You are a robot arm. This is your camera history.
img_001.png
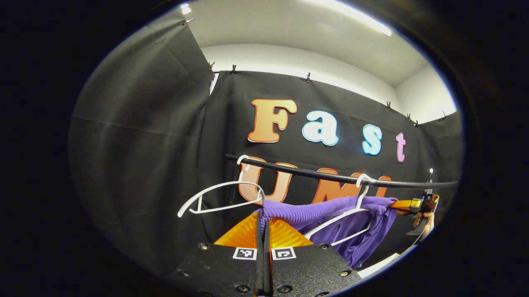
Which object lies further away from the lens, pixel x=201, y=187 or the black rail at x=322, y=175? My answer is pixel x=201, y=187.
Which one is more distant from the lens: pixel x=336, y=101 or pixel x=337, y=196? Pixel x=336, y=101, by depth.
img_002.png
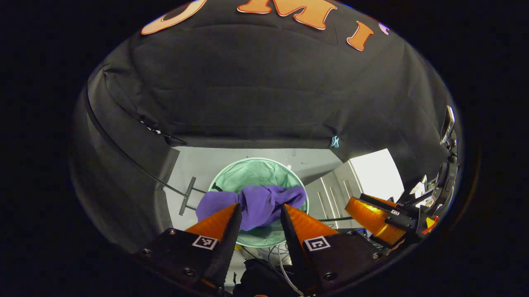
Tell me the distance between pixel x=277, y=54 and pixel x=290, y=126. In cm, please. The distance is about 54.8 cm.
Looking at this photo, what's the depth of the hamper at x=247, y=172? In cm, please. About 54.6 cm from the camera.
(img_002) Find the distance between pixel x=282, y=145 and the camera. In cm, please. I'd estimate 111.8 cm.
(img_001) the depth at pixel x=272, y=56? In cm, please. About 85.2 cm from the camera.
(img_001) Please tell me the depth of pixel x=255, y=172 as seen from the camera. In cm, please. About 67.8 cm.
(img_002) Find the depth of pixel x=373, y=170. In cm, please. About 49.2 cm from the camera.
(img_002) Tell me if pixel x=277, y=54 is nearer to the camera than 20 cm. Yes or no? no
